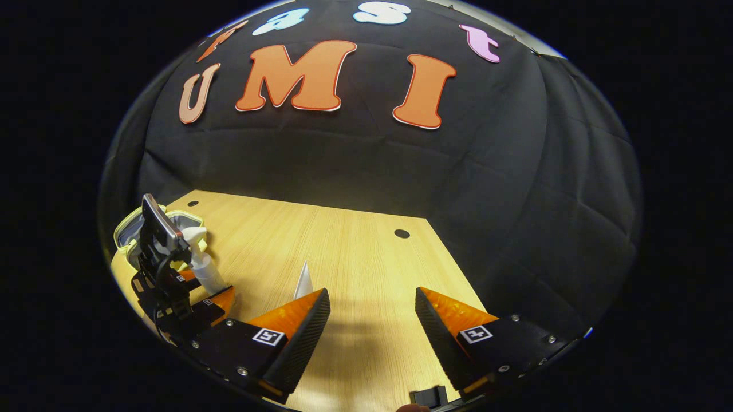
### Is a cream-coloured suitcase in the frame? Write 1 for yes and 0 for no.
0

### Guess how far the table located at column 344, row 246 is from the lens. (in inches)
Approx. 19.1 inches

### Compare pixel column 235, row 276 with pixel column 307, row 199: which one is closer to the camera?
Pixel column 235, row 276

### Depth-wise, pixel column 386, row 294 or pixel column 263, row 208: which comes first?
Pixel column 386, row 294

